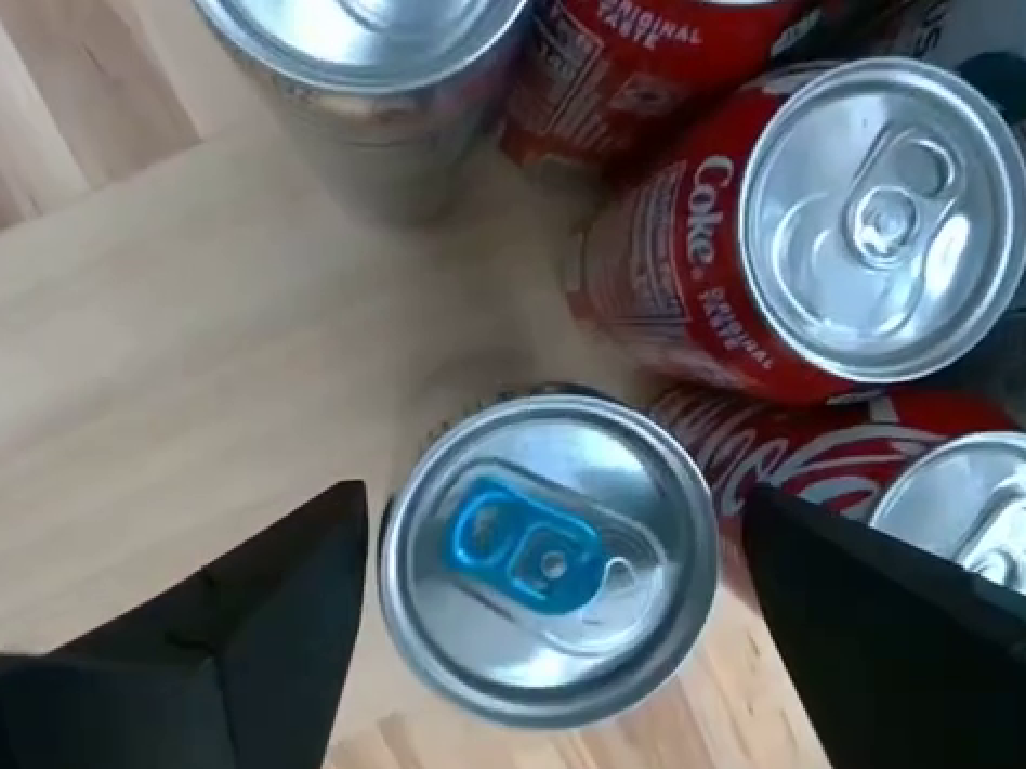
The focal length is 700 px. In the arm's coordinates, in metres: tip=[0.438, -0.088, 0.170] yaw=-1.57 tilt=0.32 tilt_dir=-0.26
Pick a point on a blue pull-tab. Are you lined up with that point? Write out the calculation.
Blue pull-tab: at (544, 549)
Going straight down, the gripper lands at: (573, 509)
Error right in the image: about -0.005 m
Error up in the image: about -0.005 m
Image right, in the arm's axes = (cos(yaw), sin(yaw)) = (cos(-1.57), sin(-1.57)) = (0.001, -1.000)
Image up, in the arm's axes = (-sin(yaw), cos(yaw)) = (1.000, 0.001)
Move = error right * image right + error up * image up = -0.005 * (0.001, -1.000) + (-0.005) * (1.000, 0.001) = (-0.005, 0.005) m
New position = tip + move = (0.438, -0.088) + (-0.005, 0.005) = (0.433, -0.083) m
Distance to move = sqrt((-0.005)^2 + 0.005^2) = 0.007 m
Lined up (within 0.02 m)? 0.007 < 0.02, so yes
